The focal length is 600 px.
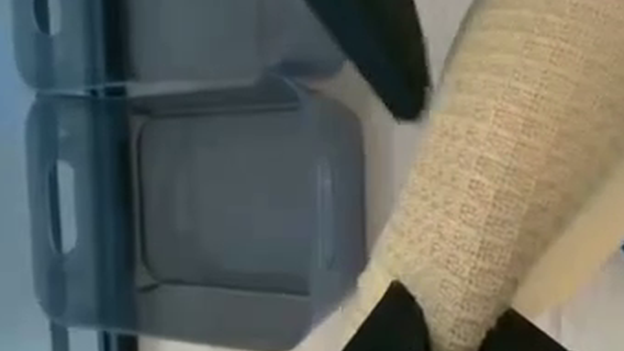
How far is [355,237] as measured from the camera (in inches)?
14.01

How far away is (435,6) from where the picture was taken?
0.333 metres

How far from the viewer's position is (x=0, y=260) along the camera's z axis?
1.874 m

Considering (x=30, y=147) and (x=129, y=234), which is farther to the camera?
(x=129, y=234)

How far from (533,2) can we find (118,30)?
15.73 inches

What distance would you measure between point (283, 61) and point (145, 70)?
0.112 meters

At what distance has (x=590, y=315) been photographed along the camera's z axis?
29.5 centimetres

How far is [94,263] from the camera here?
414mm

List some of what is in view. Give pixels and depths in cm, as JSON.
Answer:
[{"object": "orange cloth", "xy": [555, 136], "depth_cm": 8.2}]

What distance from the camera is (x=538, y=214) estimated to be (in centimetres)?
8.2

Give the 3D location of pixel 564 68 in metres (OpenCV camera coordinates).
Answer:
(0.036, -0.015, 0.082)

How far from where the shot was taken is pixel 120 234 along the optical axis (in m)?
0.434

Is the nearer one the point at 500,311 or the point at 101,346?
the point at 500,311

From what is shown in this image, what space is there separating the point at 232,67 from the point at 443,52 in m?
0.142

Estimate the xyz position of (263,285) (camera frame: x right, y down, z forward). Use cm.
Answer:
(-3.1, 7.2, 39.2)

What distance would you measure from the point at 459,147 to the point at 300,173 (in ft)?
0.970

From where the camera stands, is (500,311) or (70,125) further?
(70,125)

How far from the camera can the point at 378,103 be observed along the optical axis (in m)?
0.351
